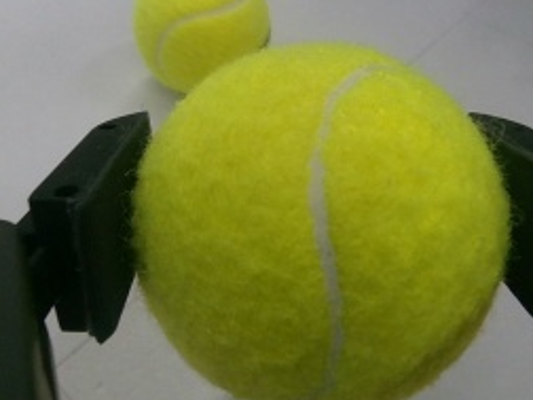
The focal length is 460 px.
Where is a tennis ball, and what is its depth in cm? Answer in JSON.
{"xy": [322, 197], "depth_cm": 6.8}
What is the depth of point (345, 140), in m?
0.069
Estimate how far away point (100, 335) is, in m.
0.084
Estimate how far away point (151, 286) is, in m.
0.085
